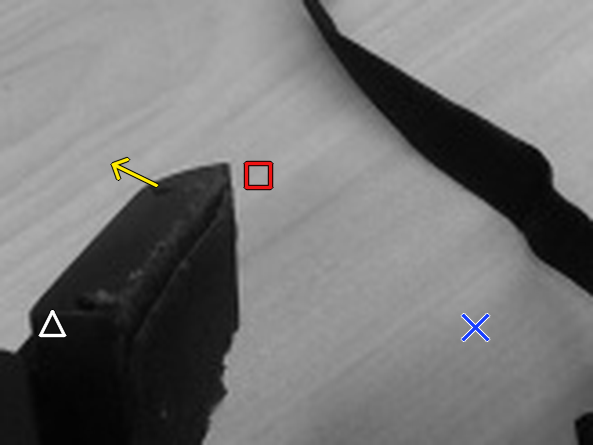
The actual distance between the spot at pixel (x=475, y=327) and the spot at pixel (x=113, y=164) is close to 7.6 centimeters.
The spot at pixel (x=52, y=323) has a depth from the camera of 7.1 centimeters.
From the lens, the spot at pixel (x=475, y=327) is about 13.3 centimeters away.
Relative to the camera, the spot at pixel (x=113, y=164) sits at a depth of 15.9 centimeters.
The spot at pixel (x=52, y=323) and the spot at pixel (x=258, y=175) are 8.4 centimeters apart.
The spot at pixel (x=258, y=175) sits 15.2 centimeters from the camera.
